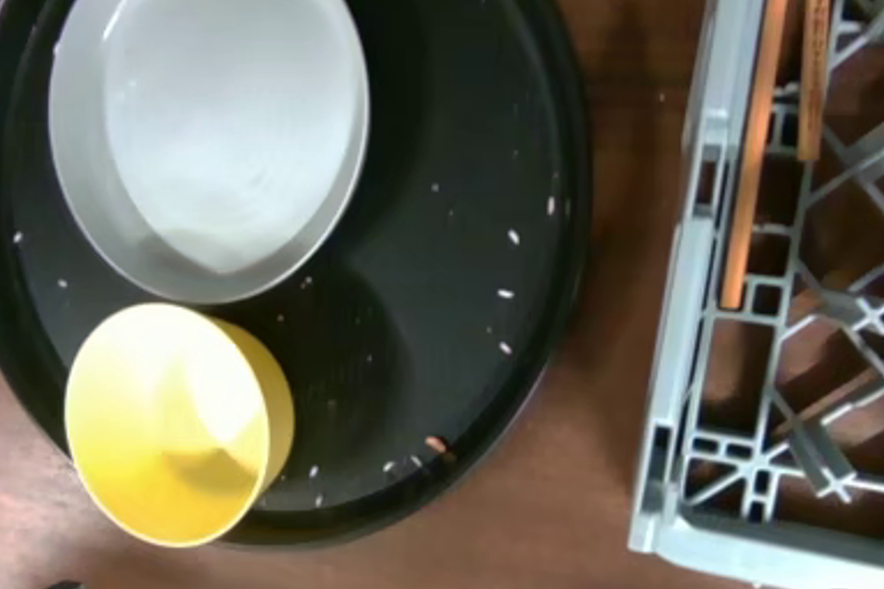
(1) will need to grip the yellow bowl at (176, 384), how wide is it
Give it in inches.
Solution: 4.6
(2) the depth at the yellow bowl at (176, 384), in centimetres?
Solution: 41.2
